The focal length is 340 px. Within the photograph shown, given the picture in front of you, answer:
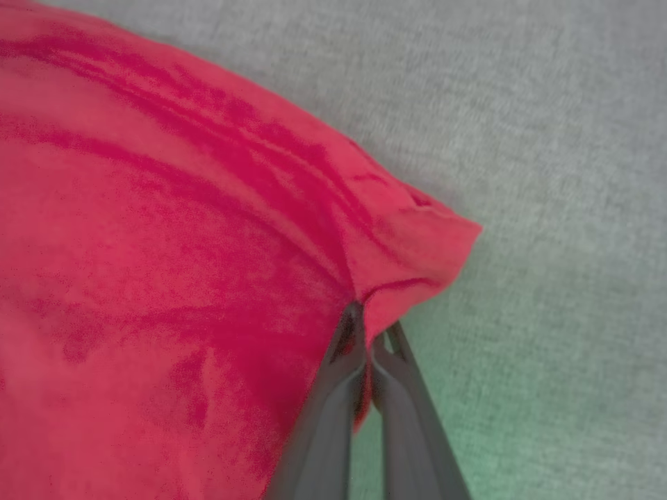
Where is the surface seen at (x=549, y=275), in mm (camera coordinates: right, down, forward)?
(75, 9, 114)

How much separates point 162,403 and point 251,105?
9.3cm

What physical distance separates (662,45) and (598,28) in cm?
2.9

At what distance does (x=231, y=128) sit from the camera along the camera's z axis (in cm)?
11.1

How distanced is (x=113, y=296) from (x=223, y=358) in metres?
0.040

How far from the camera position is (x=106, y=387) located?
0.346 ft

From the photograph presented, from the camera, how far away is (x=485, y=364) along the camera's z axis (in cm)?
11.1

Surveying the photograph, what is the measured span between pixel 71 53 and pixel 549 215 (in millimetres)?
169

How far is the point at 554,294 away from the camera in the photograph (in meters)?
0.113

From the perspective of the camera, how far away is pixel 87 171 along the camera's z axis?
0.373ft

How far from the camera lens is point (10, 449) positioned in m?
0.102

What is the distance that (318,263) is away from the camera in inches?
4.29

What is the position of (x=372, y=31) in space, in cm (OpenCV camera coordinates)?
(1.4, -7.9, 12.3)

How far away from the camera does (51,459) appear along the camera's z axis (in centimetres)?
10.2

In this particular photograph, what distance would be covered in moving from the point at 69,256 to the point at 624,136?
0.196m

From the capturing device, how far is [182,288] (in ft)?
0.361

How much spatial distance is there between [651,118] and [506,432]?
5.10 inches

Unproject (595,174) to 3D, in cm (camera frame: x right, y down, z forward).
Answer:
(9.5, -2.7, 11.7)
